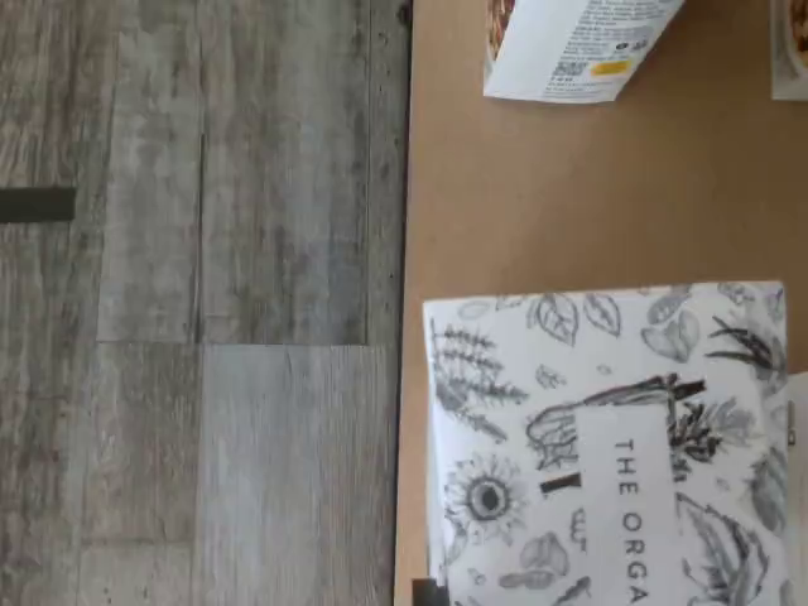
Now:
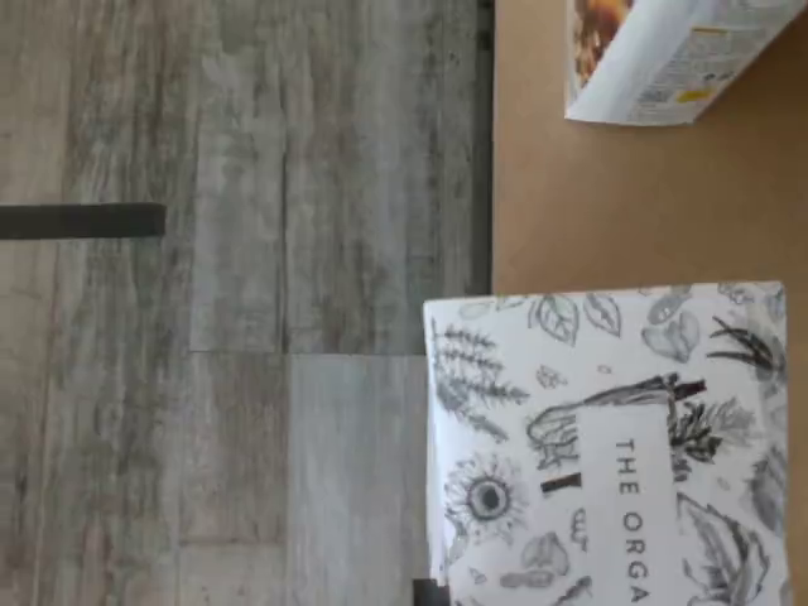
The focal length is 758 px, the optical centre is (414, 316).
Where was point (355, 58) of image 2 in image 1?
[279, 37]
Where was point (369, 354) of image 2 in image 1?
[287, 344]
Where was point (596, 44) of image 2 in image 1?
[502, 12]
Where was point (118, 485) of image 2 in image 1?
[18, 481]
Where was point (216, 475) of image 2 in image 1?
[122, 471]
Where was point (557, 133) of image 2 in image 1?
[474, 110]
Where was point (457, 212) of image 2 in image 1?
[384, 198]
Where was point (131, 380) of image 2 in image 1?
[35, 371]
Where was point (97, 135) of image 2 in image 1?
[8, 115]
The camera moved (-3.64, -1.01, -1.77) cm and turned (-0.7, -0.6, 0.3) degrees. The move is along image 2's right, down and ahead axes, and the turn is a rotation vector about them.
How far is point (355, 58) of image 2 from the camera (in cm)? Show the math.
In image 1: (279, 37)
Lens distortion: small
With the camera's turn undone = (279, 37) rotated by (0.7, 0.6, -0.3) degrees = (285, 28)
Parallax in x = 285 - 355 = -70 px
Pixels from centre = 285 - 414 = -129 px
Depth = (focal length * move right - pixels from centre * move ahead) / parallax = (758 * (-3.64) - (-129) * (-1.77)) / (-70) = (-2759.12 - 228.33) / (-70) = -2987.45 / (-70) = 42.7 cm
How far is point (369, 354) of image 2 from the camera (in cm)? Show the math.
In image 1: (287, 344)
Lens distortion: small
With the camera's turn undone = (287, 344) rotated by (0.7, 0.6, -0.3) degrees = (295, 335)
Parallax in x = 295 - 369 = -74 px
Pixels from centre = 295 - 414 = -119 px
Depth = (focal length * move right - pixels from centre * move ahead) / parallax = (758 * (-3.64) - (-119) * (-1.77)) / (-74) = (-2759.12 - 210.63) / (-74) = -2969.75 / (-74) = 40.1 cm
